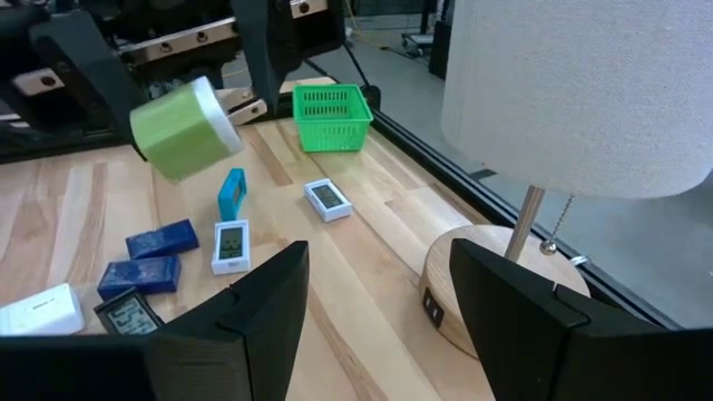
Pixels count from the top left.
Q1. In a depth map coloured red for near and blue for far, would the dark display be bluer than the plug?
1. no
2. yes
A1. 2. yes

Q2. Suppose a cable pulls the dark display and the plug toward the lens at the same speed. Does the plug arrive first?
1. no
2. yes
A2. 2. yes

